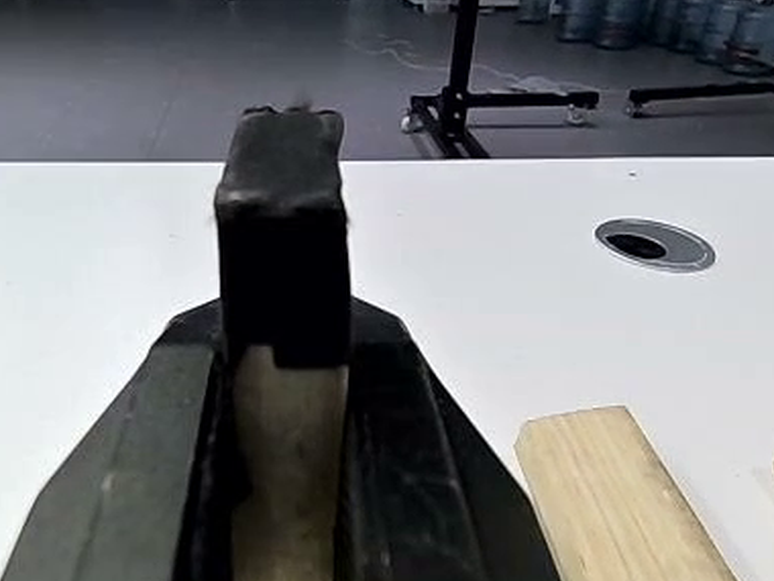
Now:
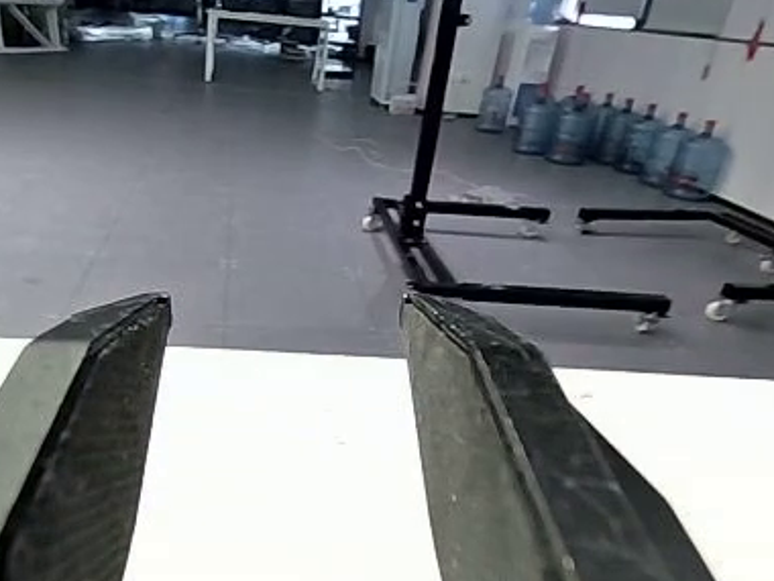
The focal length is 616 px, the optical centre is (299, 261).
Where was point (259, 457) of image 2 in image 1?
hidden
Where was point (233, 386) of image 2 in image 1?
hidden
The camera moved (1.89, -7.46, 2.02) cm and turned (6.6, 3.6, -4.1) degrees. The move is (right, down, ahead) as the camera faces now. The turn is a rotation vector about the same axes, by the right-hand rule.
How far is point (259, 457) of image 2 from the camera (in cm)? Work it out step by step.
Same point in image 1: hidden, so can't triangulate
Estimated depth ≈ 29.8 cm
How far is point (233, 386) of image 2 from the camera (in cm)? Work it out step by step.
Same point in image 1: hidden, so can't triangulate
Estimated depth ≈ 34.3 cm
